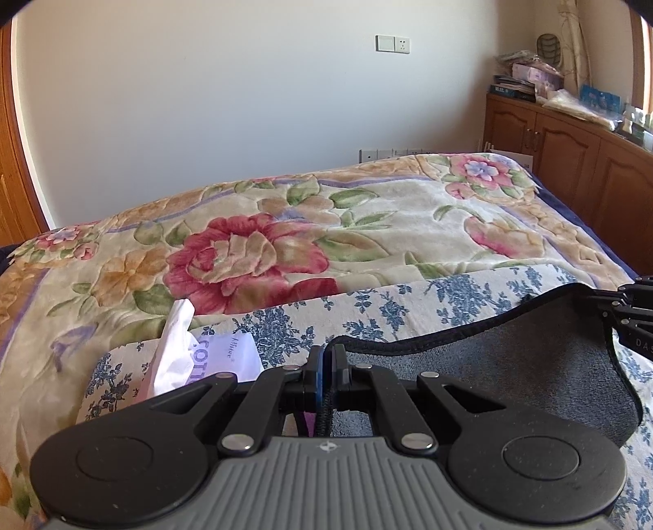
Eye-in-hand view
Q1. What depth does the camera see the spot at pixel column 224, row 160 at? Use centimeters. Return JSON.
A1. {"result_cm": 126.8}

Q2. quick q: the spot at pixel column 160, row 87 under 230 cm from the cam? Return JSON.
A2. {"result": true}

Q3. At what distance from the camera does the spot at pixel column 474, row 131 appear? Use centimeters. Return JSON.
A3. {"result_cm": 140.8}

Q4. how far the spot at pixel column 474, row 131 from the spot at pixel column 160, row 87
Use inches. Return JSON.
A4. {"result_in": 63.2}

